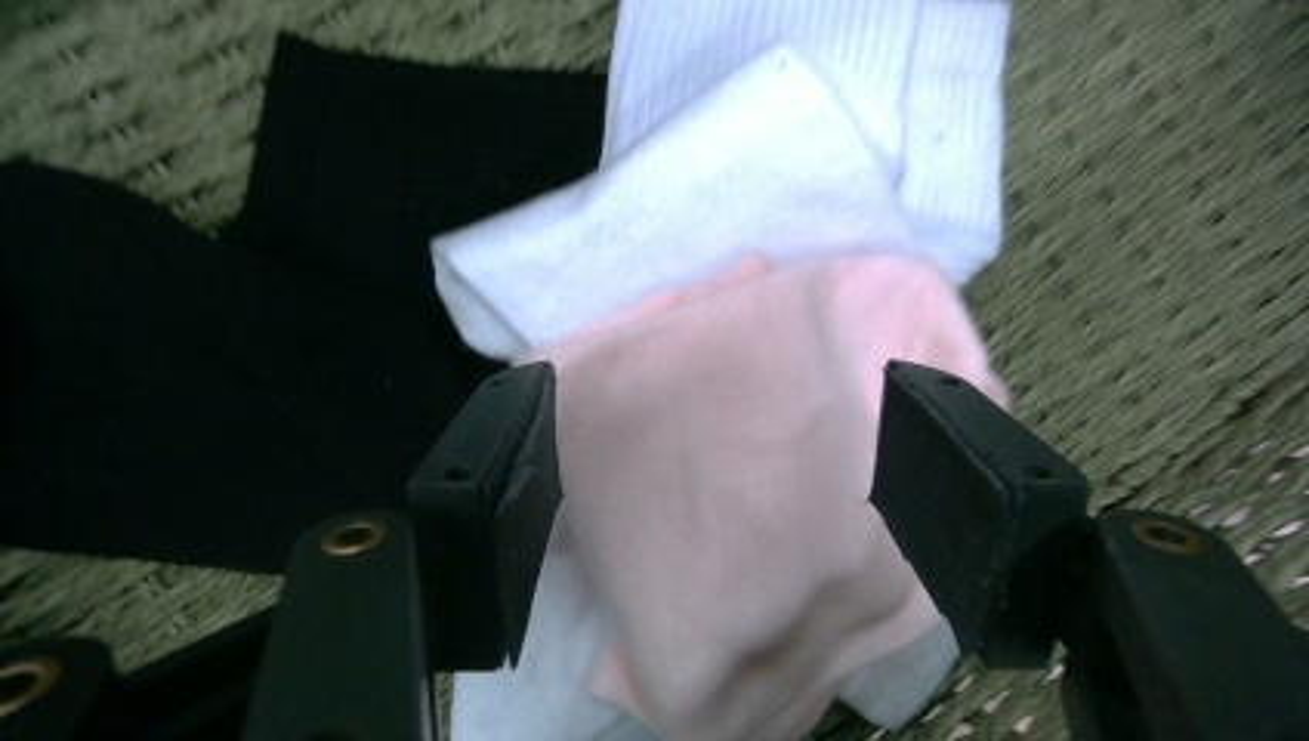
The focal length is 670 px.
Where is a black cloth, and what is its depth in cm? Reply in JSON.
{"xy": [242, 372], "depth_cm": 13.3}
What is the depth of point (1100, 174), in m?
0.184
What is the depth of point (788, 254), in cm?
13.8
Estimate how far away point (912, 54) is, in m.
0.159
